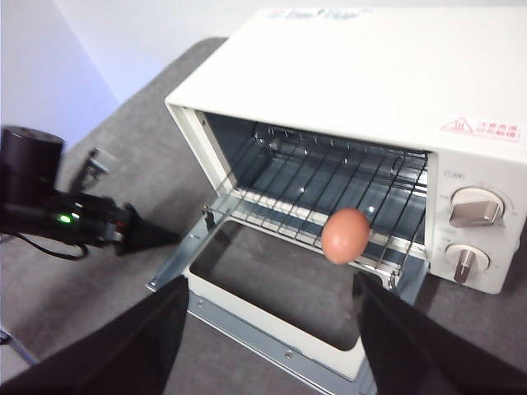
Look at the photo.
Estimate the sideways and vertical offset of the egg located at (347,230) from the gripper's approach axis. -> right: 7.7 cm, down: 9.5 cm
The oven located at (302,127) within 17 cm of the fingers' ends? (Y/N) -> N
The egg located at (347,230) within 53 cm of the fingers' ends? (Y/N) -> Y
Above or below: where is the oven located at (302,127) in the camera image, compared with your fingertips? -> above
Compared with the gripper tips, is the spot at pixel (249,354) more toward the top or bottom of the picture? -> bottom
